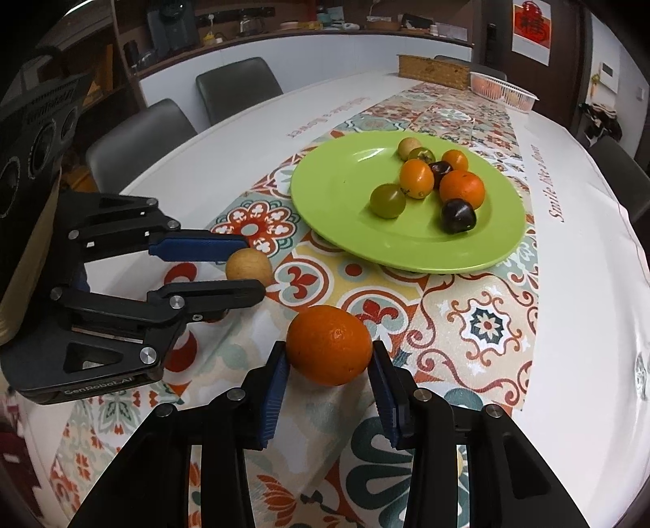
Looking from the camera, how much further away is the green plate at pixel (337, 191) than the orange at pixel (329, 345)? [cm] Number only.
12.2
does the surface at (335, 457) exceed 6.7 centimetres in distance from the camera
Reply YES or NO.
YES
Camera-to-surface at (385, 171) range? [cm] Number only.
23.4
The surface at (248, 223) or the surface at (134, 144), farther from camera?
surface at (134, 144)
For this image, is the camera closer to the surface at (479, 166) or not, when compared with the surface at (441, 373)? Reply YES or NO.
NO
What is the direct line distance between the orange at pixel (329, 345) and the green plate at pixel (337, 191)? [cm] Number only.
16.1
